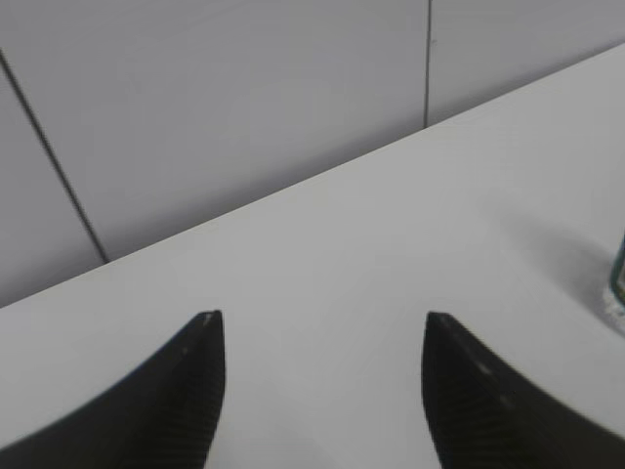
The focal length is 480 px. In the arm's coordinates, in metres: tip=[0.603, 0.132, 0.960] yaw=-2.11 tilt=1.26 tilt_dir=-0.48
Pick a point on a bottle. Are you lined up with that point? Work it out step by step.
Bottle: pixel (617, 275)
Where the gripper would land if it went straight down: below the image
Error right in the image: about 0.175 m
Error up in the image: about 0.156 m
Image right, in the arm's axes = (cos(yaw), sin(yaw)) = (cos(-2.11), sin(-2.11)) = (-0.513, -0.858)
Image up, in the arm's axes = (-sin(yaw), cos(yaw)) = (0.858, -0.513)
Move = error right * image right + error up * image up = 0.175 * (-0.513, -0.858) + 0.156 * (0.858, -0.513) = (0.044, -0.230) m
Target = tip + move = (0.603, 0.132) + (0.044, -0.230) = (0.647, -0.098) m
Length of the move = sqrt(0.044^2 + (-0.230)^2) = 0.234 m
Lined up (within 0.02 m)? 0.234 >= 0.02, so no
